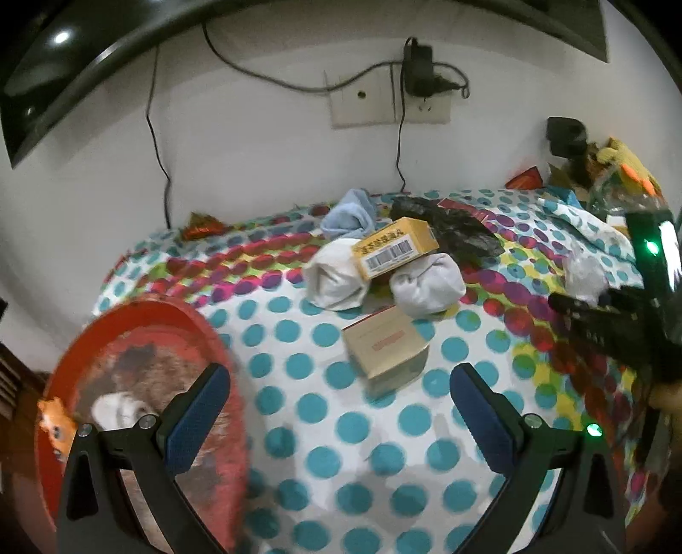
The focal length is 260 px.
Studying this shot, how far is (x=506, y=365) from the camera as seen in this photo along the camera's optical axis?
0.177m

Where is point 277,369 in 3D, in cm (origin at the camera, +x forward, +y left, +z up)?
(20.4, 5.1, -6.5)

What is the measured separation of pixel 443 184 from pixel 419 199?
0.411 ft

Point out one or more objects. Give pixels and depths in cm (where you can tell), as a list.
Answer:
- white crumpled wad (115, 411)
- black bag (456, 230): 25.5 cm
- brown box (386, 347): 15.9 cm
- red tray (200, 341)
- yellow box (394, 247): 18.1 cm
- orange toy animal (53, 422)

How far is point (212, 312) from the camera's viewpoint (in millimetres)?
254

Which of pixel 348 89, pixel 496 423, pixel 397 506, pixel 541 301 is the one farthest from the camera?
pixel 348 89

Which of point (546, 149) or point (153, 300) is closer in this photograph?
point (153, 300)

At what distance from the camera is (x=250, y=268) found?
0.295 meters

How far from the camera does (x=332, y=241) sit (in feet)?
0.793

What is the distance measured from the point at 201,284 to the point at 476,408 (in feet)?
0.998

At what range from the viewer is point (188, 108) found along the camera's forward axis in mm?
241

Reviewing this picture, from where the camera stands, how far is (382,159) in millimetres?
338

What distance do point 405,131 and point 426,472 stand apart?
381 millimetres

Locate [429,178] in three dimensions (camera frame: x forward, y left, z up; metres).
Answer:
(0.364, -0.139, 0.171)

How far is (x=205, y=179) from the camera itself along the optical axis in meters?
0.323

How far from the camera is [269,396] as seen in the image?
0.187 meters

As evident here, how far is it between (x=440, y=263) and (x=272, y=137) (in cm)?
26.8

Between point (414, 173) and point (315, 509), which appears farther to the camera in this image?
point (414, 173)
